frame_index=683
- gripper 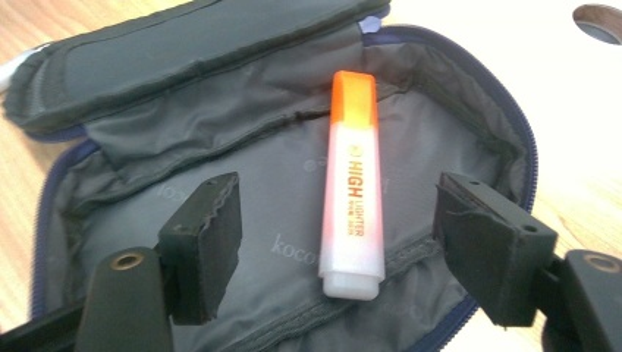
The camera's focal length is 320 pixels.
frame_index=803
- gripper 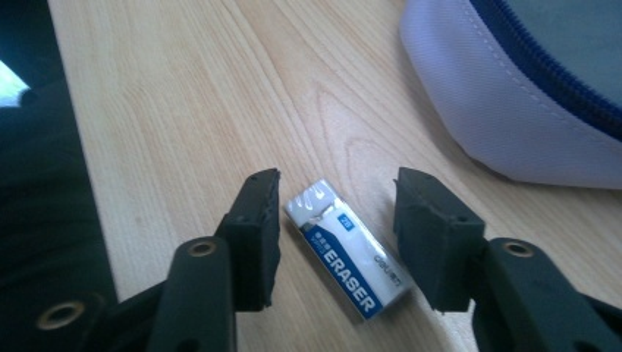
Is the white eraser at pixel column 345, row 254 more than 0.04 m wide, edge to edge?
no
